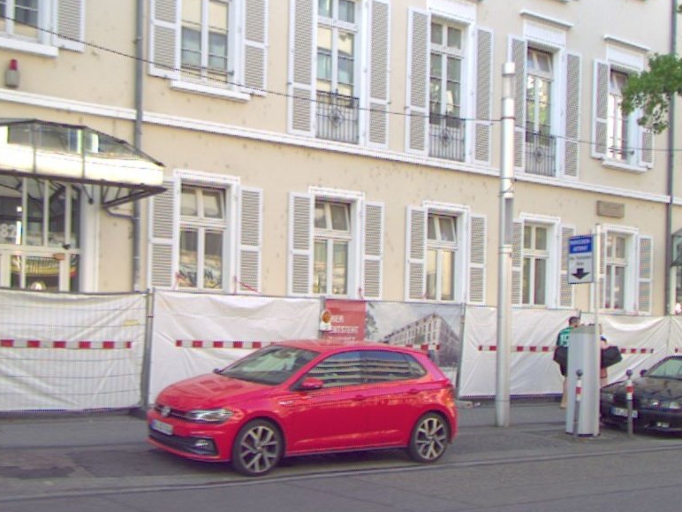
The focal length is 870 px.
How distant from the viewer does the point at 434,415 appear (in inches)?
442

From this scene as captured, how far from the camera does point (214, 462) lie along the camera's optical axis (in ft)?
31.6

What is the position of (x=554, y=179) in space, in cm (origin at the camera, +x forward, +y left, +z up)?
(2148, -486, 166)

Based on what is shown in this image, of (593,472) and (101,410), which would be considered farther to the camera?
(101,410)

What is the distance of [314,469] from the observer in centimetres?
976

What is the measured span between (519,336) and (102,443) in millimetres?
11098

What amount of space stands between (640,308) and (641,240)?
2283mm

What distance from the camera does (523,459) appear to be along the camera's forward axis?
10.8m

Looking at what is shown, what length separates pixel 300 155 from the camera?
1686 cm

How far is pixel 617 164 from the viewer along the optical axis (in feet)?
75.4

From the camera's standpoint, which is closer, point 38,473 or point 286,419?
point 38,473

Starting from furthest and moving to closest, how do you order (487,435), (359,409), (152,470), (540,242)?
1. (540,242)
2. (487,435)
3. (359,409)
4. (152,470)

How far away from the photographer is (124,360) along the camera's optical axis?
13.4 metres

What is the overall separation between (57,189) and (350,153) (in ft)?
19.0

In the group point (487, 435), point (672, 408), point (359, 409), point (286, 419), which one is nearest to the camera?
point (286, 419)

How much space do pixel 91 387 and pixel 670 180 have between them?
17.1 metres

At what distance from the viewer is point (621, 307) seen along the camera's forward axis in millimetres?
21209

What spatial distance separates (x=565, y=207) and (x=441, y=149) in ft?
13.2

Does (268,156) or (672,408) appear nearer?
(672,408)

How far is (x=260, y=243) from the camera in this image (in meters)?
16.2

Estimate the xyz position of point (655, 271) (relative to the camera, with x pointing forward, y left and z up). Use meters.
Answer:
(23.76, -7.91, -0.45)

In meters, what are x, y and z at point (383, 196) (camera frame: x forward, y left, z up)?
(18.12, -0.81, 1.13)

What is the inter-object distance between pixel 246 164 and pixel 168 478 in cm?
812
